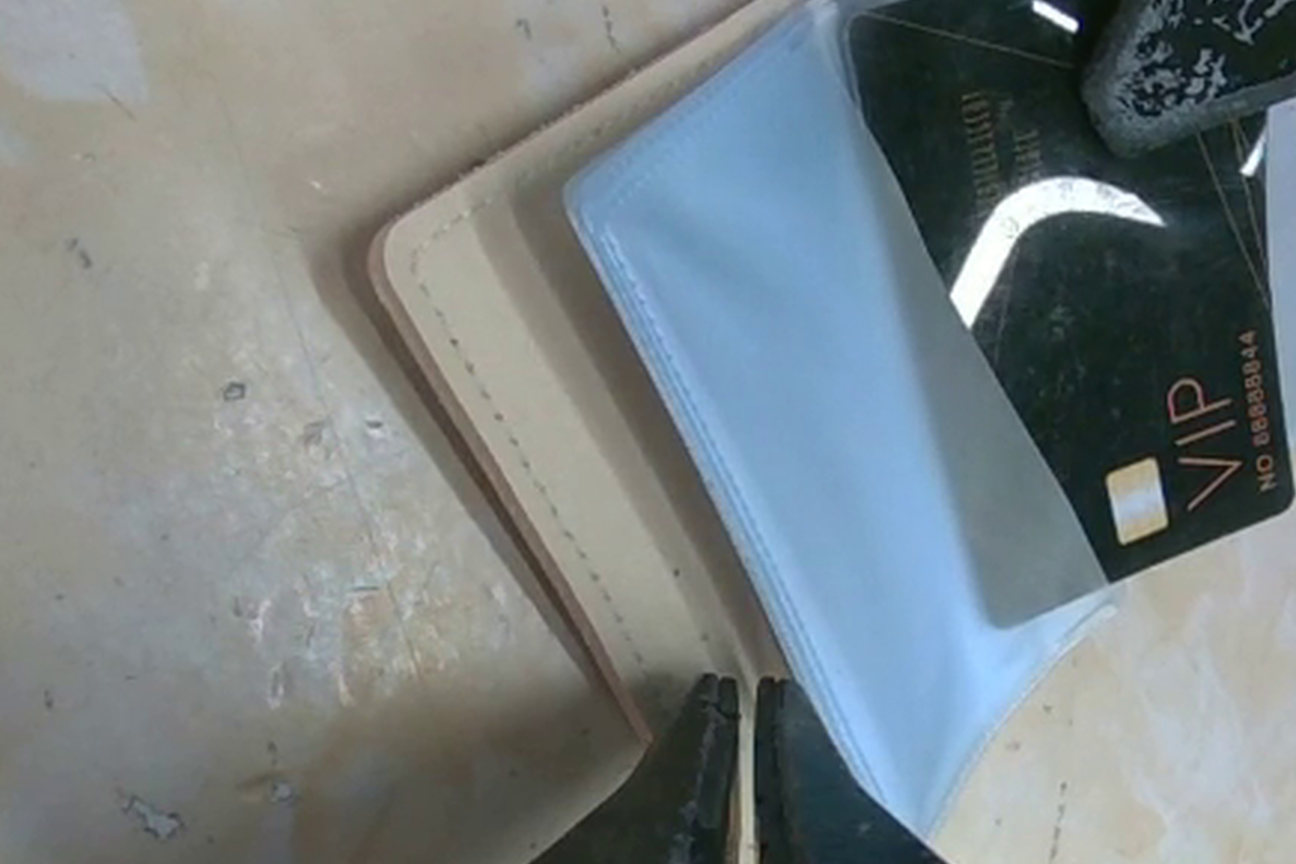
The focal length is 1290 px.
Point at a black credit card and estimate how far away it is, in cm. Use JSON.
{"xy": [1094, 245], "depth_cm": 16.7}
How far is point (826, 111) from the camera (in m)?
0.157
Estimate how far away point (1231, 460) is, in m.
0.183
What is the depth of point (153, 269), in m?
0.118
